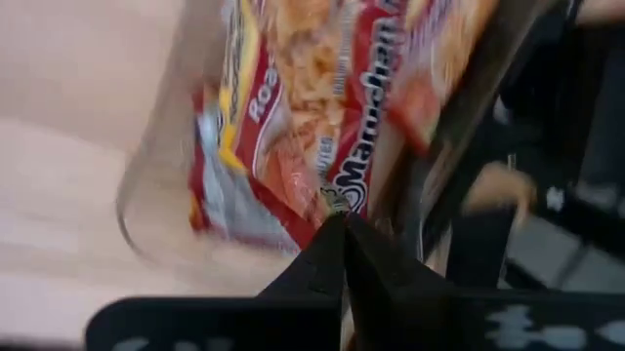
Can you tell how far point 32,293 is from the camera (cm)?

24.1

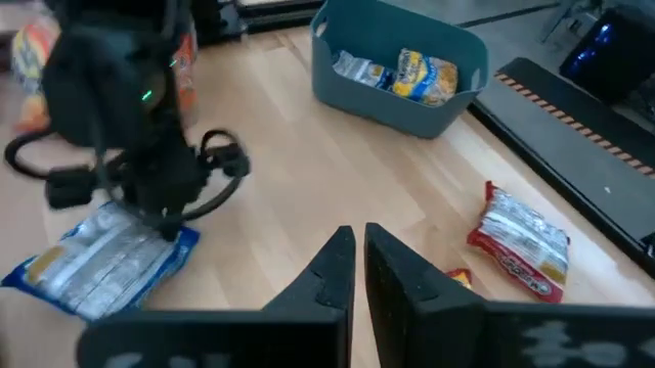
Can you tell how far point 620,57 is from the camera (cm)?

218.7

